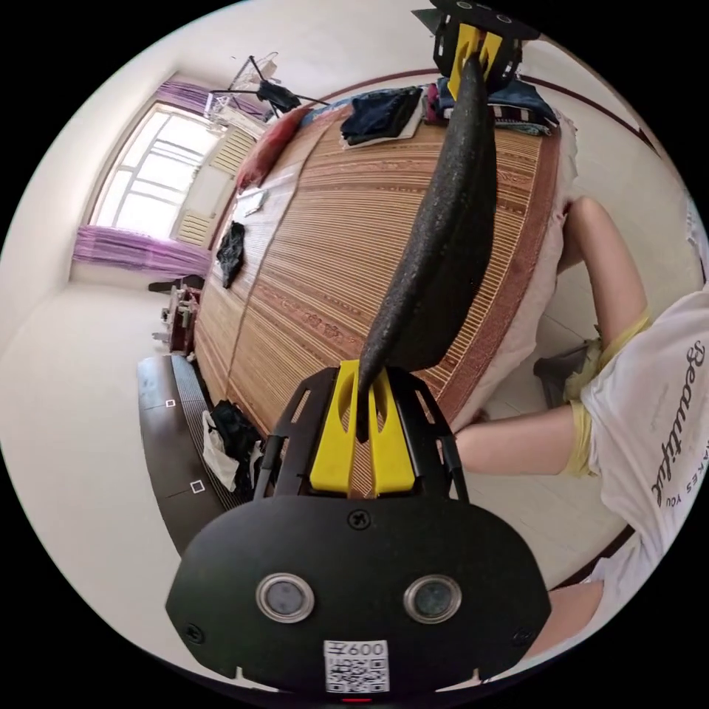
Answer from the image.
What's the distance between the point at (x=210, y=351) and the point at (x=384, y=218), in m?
1.69 m
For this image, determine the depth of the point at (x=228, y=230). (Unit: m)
1.44 m
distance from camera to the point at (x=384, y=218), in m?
0.66 m
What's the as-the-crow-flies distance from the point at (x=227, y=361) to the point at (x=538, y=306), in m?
1.67 m
